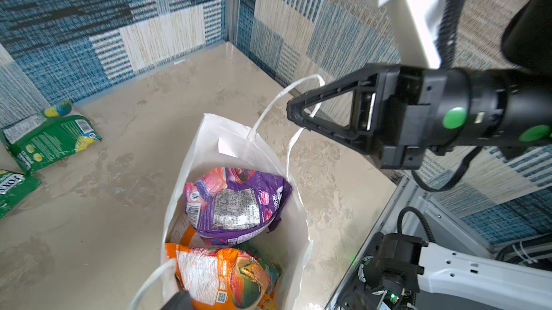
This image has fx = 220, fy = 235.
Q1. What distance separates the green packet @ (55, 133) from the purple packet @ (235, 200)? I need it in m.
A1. Roughly 0.457 meters

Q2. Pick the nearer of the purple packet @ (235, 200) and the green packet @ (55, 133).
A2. The purple packet

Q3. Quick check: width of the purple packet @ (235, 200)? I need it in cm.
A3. Roughly 12.3 centimeters

